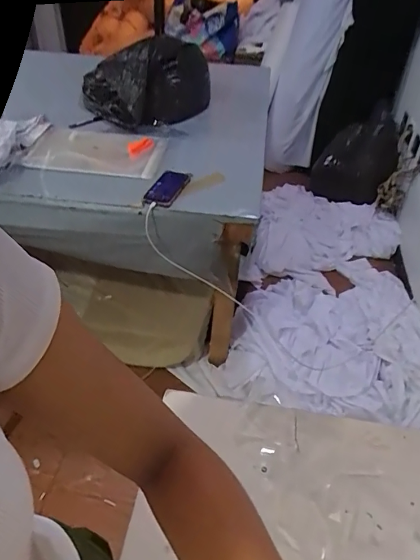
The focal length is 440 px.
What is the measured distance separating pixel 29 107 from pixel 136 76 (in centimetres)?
45.8

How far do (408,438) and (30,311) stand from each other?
49.1 centimetres

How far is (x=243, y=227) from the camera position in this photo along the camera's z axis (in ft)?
3.69

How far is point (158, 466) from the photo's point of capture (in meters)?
0.30

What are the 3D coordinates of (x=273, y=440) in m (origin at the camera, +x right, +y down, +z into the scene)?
(0.076, 0.192, 0.529)

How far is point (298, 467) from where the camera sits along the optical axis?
0.51 metres

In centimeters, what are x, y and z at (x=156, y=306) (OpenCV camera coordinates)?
(-21.2, 10.3, 172.9)

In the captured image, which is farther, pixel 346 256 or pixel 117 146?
pixel 346 256

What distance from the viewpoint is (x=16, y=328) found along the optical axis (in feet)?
0.80

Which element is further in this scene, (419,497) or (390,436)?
(390,436)

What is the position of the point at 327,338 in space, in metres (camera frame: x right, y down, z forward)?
(0.417, 0.207, 1.558)

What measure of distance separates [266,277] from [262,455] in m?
1.52

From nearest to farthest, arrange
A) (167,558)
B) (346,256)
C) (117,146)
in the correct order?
(167,558), (117,146), (346,256)

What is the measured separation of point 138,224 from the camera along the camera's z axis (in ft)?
3.80

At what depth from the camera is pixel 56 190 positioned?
1.21 meters

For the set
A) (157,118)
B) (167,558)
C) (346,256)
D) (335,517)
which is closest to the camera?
(167,558)

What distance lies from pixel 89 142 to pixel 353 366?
1.15 meters

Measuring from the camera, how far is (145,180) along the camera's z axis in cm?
119.9

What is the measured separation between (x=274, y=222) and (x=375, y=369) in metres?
0.88

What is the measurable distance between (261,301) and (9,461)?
59.36 inches

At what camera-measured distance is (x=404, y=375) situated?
151.3cm

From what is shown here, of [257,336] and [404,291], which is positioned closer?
[257,336]

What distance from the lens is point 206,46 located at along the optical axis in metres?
2.44
